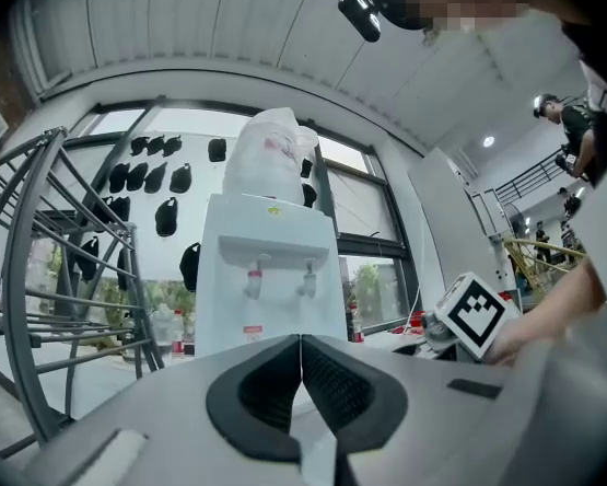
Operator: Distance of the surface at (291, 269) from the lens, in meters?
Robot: 0.351 meters.
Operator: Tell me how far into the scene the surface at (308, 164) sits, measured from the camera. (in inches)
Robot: 55.3 inches.
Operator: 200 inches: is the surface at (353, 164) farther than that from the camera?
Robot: No.
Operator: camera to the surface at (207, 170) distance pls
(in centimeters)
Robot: 104.9 centimeters.
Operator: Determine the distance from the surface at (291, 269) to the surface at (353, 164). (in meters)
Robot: 1.890 meters.
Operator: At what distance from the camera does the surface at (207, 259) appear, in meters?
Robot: 0.252 meters.
